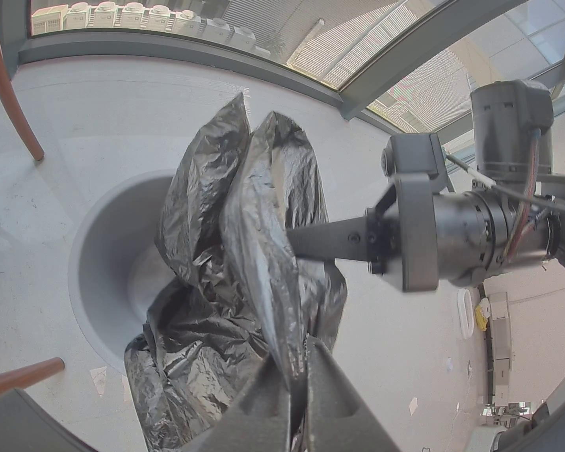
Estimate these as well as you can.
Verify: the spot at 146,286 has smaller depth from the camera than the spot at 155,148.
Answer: Yes
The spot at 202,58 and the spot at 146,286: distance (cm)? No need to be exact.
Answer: 71
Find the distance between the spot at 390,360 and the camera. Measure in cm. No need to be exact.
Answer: 65
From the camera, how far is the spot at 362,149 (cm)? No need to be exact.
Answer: 100
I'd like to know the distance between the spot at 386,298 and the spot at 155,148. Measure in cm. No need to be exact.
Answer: 92
